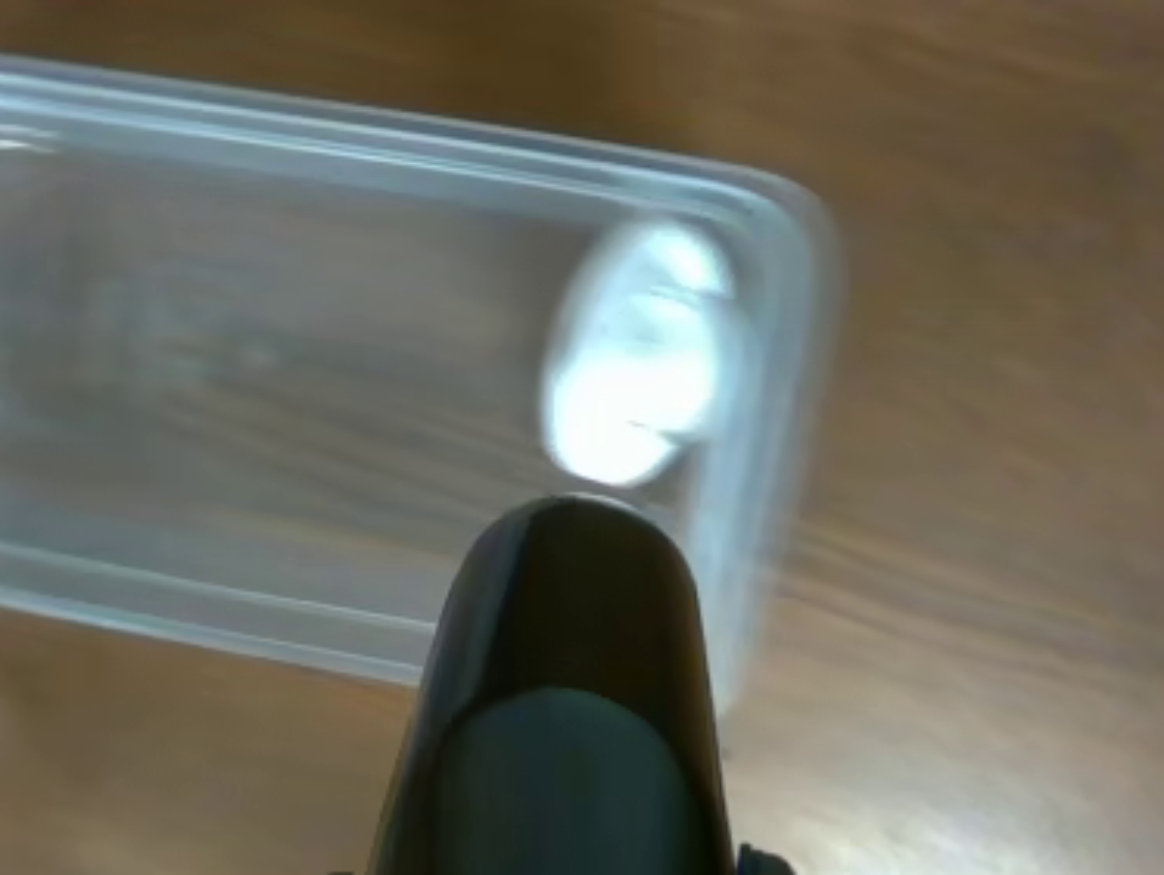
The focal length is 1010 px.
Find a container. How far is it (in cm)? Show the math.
Position in the image: (60, 340)
Opposite edges: (111, 624), (191, 85)
Apparent size = √((191 - 111)² + (624 - 85)²) = 545 px
Actual size ≈ 18.9 cm
Distance = focal length · actual size / apparent size = 1010 · 18.9 / 545 = 35.0 cm
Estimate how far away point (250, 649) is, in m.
0.370
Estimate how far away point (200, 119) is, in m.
0.328
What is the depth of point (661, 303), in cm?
32.5
